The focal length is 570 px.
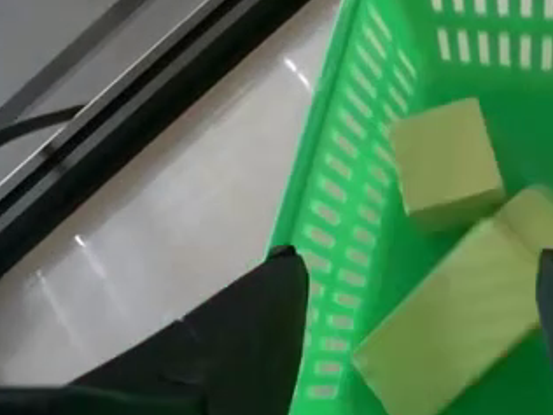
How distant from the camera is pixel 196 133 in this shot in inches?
9.98

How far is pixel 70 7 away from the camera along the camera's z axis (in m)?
1.71

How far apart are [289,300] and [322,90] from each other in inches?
3.43

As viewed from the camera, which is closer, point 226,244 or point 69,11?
point 226,244

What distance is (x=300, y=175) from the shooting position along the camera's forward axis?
0.16m

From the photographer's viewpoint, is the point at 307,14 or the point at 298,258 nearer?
the point at 298,258

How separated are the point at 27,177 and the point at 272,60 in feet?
0.39

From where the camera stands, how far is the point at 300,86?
0.24 meters

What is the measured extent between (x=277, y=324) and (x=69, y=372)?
18.3 centimetres

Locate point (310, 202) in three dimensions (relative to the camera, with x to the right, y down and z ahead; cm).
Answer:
(1.0, -0.2, 16.1)

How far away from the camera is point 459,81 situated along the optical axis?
0.677ft

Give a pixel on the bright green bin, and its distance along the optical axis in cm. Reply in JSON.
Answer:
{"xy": [335, 177], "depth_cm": 16.9}

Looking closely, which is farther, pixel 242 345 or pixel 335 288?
pixel 335 288

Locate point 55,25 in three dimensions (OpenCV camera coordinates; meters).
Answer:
(-0.626, -0.525, 1.717)

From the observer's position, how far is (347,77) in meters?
0.17

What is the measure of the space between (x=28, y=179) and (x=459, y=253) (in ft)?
0.64

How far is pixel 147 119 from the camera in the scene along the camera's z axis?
259mm

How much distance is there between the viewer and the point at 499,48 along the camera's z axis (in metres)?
0.18
